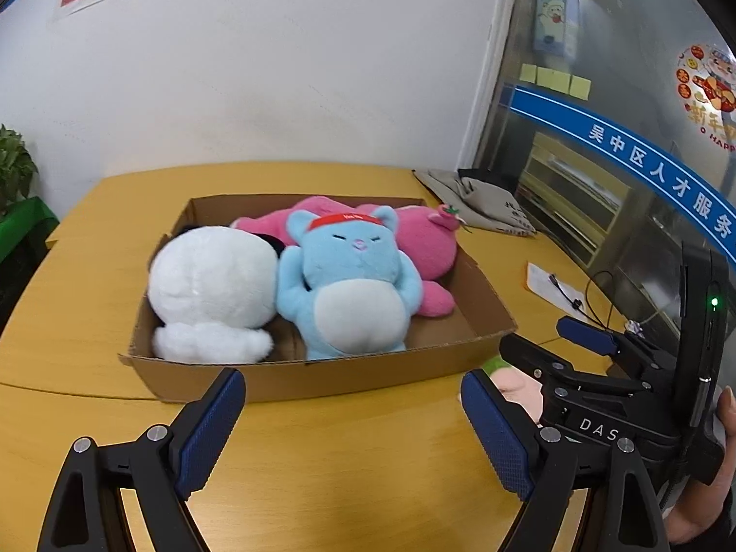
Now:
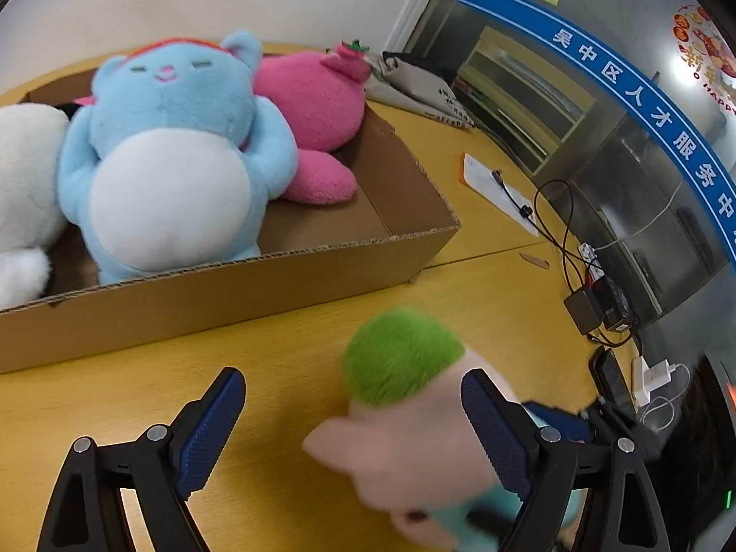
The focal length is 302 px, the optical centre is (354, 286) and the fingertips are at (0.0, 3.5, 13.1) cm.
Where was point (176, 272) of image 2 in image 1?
[366, 356]
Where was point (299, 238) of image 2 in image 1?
[422, 338]
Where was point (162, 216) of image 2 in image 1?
[364, 327]
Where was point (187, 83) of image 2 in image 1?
[371, 251]
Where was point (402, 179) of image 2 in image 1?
[482, 298]
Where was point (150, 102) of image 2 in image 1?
[353, 262]
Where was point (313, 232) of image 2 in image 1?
[429, 334]
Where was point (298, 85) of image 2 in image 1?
[415, 237]
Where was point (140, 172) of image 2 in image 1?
[352, 302]
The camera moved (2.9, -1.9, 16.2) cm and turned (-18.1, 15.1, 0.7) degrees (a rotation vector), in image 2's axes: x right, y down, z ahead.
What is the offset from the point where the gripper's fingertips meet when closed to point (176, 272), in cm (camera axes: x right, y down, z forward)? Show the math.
Same point in image 1: (366, 356)
Lens distortion: too large to triangulate
Estimated depth ≈ 12.4 cm
Right of the camera ≈ -8.3 cm
Down from the camera ≈ -0.6 cm
Offset = (right, down, depth) − fingertips = (-8.3, -0.6, 12.4) − (0.0, 3.5, 13.1) = (-8.3, -4.1, -0.7) cm
Between the fingers? no
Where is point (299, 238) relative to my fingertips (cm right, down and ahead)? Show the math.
Same point in image 1: (422, 338)
Lens distortion: too large to triangulate
Estimated depth ≈ 25.4 cm
Right of the camera = (x − centre x) × depth / focal length = (299 − 354) × 25.4 / 302 = -4.6 cm
Down from the camera = (y − centre y) × depth / focal length = (238 − 286) × 25.4 / 302 = -4.0 cm
Offset = (right, down, depth) − fingertips = (-4.6, -4.0, 25.4) − (0.0, 3.5, 13.1) = (-4.6, -7.5, 12.3) cm
Between the fingers? no
